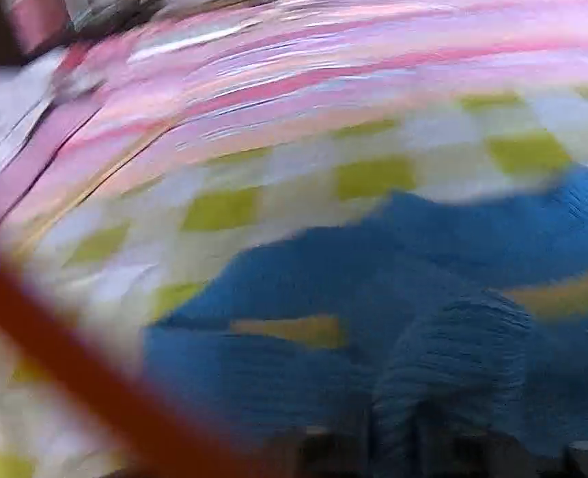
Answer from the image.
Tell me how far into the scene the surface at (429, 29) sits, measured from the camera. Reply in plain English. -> Around 637 mm.
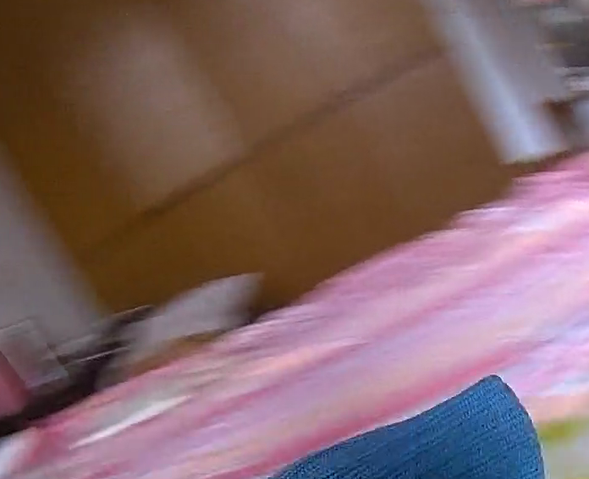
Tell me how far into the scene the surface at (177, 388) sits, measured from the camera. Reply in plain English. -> Around 1202 mm.
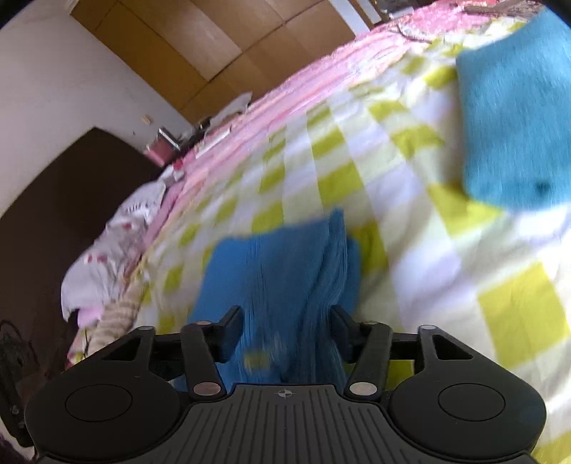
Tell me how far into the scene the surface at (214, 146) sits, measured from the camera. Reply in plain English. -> Around 1119 mm.
